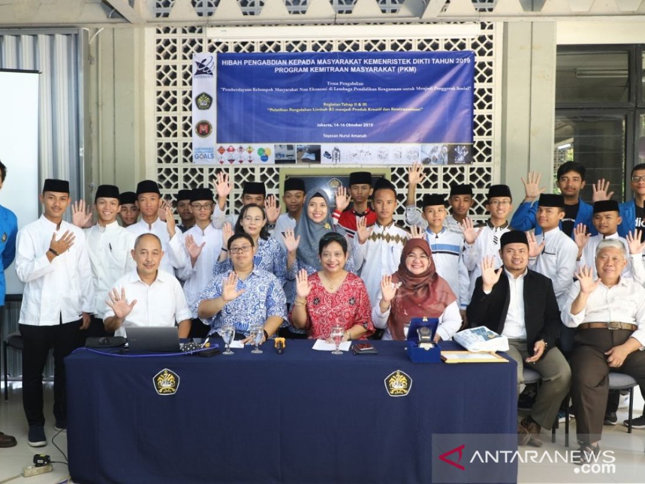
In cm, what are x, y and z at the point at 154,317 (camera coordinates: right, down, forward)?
(-94, 43, 327)

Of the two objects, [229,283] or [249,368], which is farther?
[229,283]

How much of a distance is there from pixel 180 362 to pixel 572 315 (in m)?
2.28

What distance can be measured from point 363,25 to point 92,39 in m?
2.35

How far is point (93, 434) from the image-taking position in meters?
2.69

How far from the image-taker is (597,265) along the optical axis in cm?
357

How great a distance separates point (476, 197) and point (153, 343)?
336 centimetres

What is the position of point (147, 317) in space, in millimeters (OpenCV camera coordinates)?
(-982, 425, 3262)

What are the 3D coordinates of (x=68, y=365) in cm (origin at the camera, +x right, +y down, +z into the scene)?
(-118, 57, 269)

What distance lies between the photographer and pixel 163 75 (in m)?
5.20

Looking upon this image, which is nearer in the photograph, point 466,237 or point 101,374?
point 101,374

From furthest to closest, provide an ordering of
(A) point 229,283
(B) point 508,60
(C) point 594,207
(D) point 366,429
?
(B) point 508,60
(C) point 594,207
(A) point 229,283
(D) point 366,429

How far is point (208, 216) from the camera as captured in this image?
13.7 ft

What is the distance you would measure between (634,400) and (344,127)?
3.14m

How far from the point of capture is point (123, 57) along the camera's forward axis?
5076 mm

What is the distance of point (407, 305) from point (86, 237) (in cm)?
225

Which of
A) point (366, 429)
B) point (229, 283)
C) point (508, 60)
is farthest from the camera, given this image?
point (508, 60)

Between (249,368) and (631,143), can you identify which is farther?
(631,143)

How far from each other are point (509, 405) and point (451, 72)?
10.6ft

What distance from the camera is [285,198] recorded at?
4.17 meters

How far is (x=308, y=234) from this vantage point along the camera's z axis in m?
3.83

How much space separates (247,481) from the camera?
2.67m

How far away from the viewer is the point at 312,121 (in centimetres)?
506
